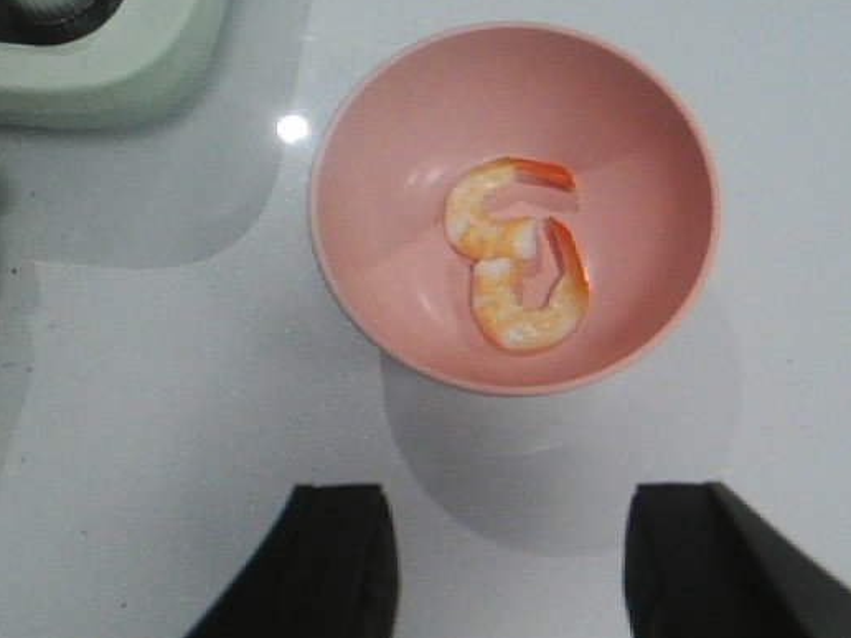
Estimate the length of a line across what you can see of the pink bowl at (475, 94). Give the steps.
Real size ≈ 13.5 cm
Edges: (309, 209), (716, 209)
Size in the image = 716 − 309 = 407 px
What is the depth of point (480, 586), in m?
0.287
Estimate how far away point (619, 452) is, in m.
0.304
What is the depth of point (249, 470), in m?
0.298
